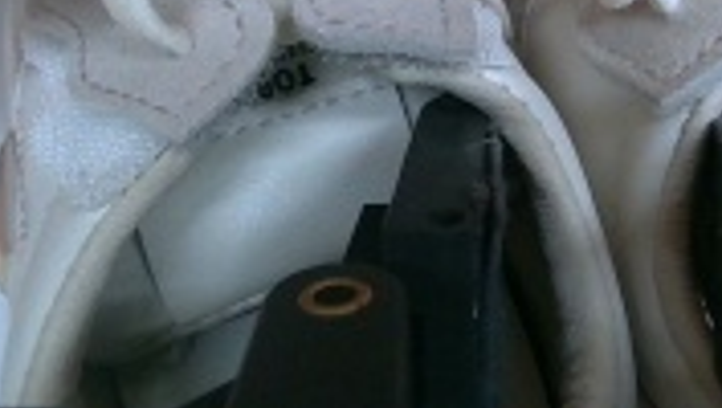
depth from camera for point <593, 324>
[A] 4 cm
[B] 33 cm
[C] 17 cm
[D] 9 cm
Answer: D
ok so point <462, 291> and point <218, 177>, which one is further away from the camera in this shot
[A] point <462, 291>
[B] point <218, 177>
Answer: B
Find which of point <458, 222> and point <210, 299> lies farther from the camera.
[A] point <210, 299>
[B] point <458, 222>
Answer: A
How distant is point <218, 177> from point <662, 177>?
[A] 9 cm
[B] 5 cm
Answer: B
